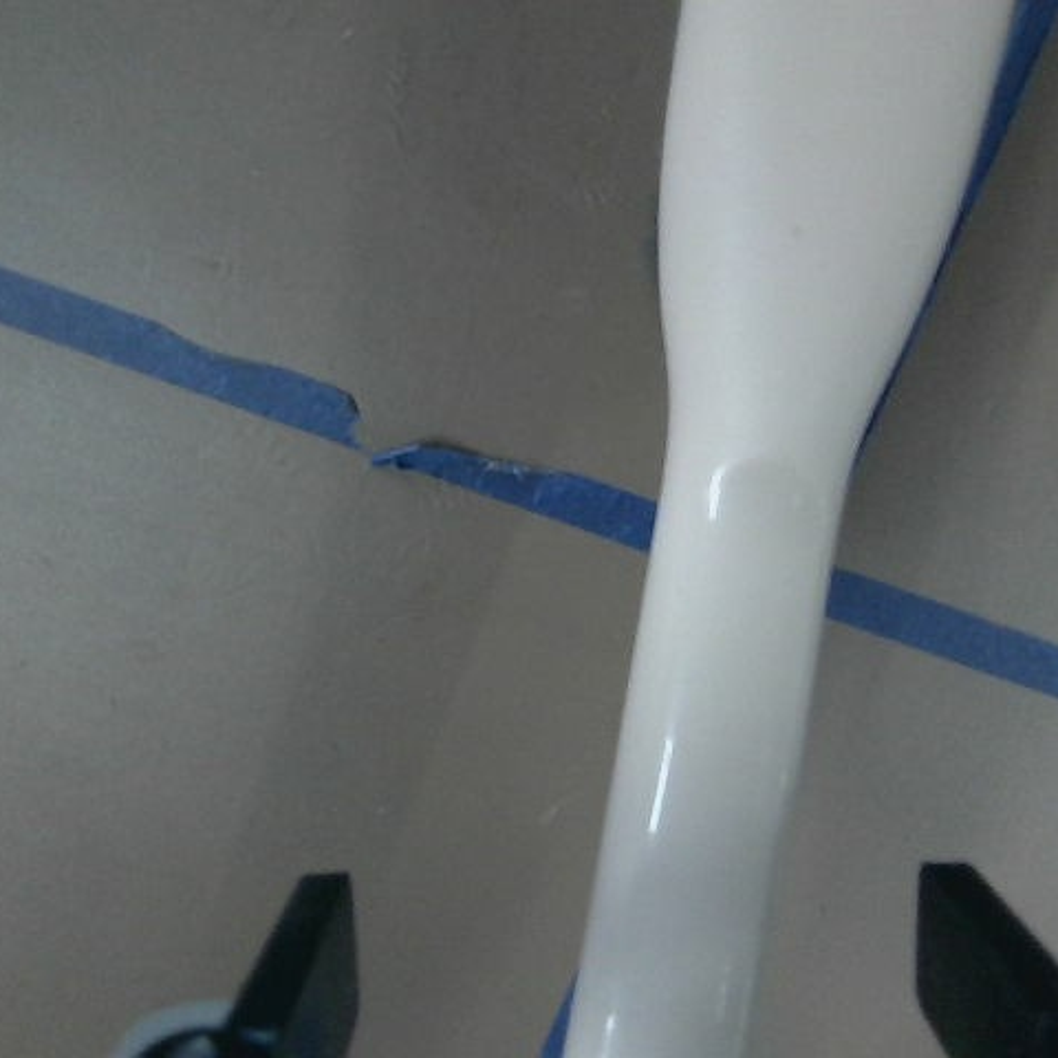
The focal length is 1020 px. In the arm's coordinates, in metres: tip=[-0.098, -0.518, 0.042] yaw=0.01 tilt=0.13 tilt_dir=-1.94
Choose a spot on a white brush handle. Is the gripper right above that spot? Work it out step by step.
White brush handle: at (825, 120)
Going straight down, the gripper lands at: (625, 770)
Gap right in the picture ≈ 0.022 m
Gap up in the picture ≈ 0.111 m
Picture right, in the arm's axes = (cos(yaw), sin(yaw)) = (cos(0.01), sin(0.01)) = (1.000, 0.010)
Picture up, in the arm's axes = (-sin(yaw), cos(yaw)) = (-0.010, 1.000)
Move = gap right × picture right + gap up × picture up = 0.022 × (1.000, 0.010) + 0.111 × (-0.010, 1.000) = (0.021, 0.111) m
New position = tip + move = (-0.098, -0.518) + (0.021, 0.111) = (-0.077, -0.407) m
Distance to move = √(0.021² + 0.111²) = 0.113 m
Lined up (within 0.02 m)? 0.113 ≥ 0.02, so no
